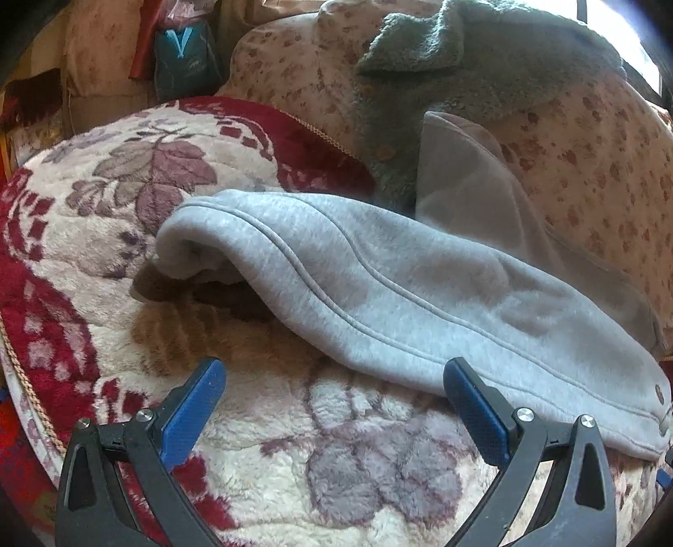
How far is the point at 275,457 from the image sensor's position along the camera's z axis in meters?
0.11

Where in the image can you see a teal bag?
(185, 55)

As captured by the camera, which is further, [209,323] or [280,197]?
[209,323]

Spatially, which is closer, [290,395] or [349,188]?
[290,395]

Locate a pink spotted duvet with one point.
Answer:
[589,168]

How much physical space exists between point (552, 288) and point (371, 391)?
19.6 cm

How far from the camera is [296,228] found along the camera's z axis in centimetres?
13.7

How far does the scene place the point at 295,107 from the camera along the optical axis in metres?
0.39

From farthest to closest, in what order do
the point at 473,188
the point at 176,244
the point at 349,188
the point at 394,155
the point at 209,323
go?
the point at 349,188, the point at 394,155, the point at 473,188, the point at 209,323, the point at 176,244

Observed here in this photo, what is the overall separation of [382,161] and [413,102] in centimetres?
11.2

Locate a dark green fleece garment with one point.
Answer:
(463,55)

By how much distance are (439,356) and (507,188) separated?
8.82 inches

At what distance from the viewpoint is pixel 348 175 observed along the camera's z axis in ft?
1.19

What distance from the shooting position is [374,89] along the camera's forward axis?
329mm

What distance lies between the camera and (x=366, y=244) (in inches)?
7.13

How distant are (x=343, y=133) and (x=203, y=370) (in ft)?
1.29

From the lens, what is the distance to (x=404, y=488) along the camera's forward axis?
0.10 metres

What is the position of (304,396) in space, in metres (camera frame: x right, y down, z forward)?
(-0.018, 0.067, 0.142)

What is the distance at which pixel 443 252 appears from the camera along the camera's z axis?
0.19 m

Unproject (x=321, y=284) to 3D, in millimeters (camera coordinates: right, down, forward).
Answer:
(-8, 1, 149)
